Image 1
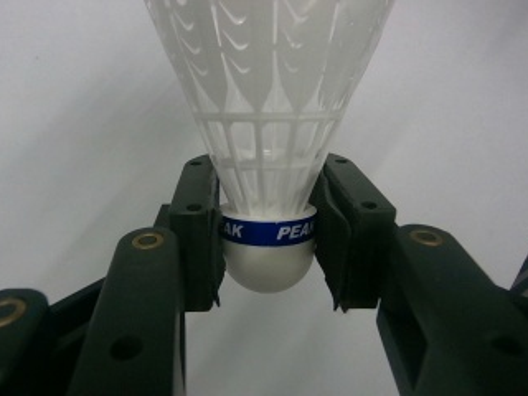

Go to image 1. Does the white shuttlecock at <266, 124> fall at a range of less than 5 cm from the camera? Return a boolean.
False

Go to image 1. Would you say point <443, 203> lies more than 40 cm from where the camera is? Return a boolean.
False

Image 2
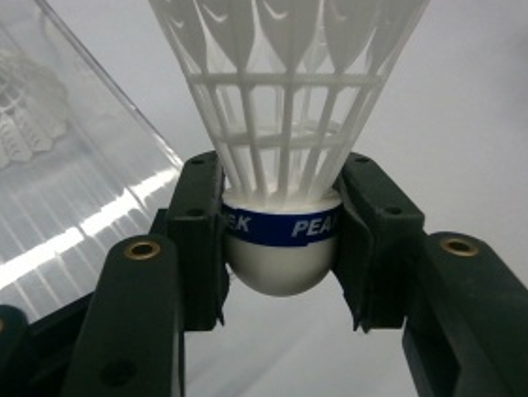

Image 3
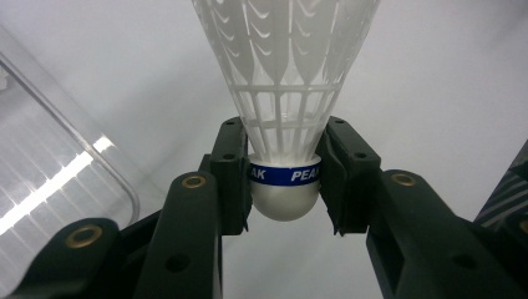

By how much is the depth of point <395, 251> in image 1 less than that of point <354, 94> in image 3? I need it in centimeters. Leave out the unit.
12.7

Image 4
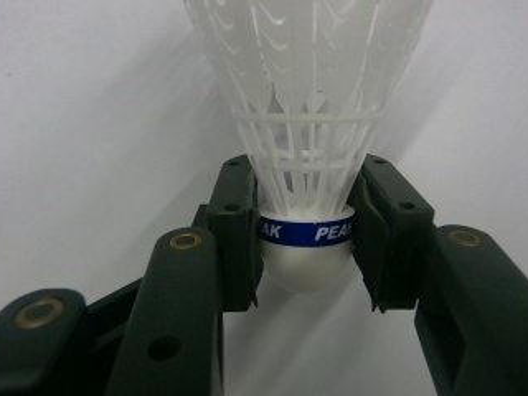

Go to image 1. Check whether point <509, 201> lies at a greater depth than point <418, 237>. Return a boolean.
True

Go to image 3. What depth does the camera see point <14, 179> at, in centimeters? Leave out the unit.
15.7

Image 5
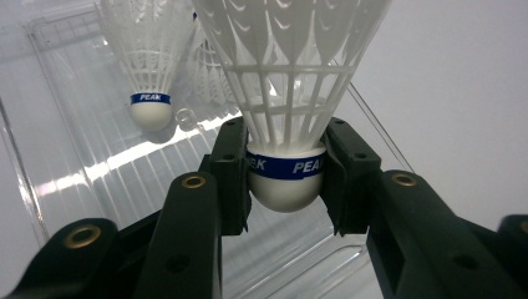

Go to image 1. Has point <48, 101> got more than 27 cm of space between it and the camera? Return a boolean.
False

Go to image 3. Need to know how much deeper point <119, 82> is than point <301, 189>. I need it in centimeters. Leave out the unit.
9.6

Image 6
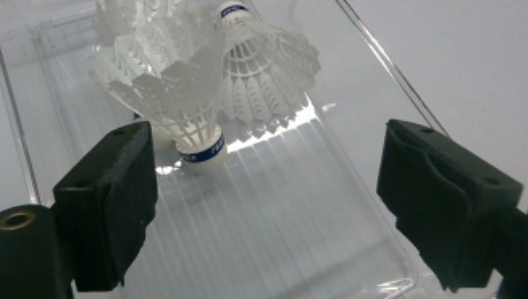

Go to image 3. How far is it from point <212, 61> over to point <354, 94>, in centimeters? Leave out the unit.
10.7

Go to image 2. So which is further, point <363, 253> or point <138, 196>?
point <138, 196>

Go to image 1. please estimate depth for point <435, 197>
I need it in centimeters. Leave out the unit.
17.6

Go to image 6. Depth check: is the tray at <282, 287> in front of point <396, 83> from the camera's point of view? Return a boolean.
True

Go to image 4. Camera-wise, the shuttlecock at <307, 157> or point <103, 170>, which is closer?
shuttlecock at <307, 157>

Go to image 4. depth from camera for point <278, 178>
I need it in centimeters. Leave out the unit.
7.5

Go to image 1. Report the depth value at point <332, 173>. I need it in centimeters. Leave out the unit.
9.6

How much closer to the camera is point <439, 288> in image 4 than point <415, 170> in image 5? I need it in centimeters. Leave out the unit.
16.0

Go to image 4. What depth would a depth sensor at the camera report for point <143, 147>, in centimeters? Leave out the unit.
11.5

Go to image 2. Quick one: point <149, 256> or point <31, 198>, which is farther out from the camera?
point <31, 198>

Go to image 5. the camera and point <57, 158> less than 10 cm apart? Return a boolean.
False

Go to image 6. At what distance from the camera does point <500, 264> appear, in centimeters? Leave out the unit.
7.7

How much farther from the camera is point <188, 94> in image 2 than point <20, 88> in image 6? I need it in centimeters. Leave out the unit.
5.6

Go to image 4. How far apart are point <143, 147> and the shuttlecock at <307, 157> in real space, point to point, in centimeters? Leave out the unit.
6.4

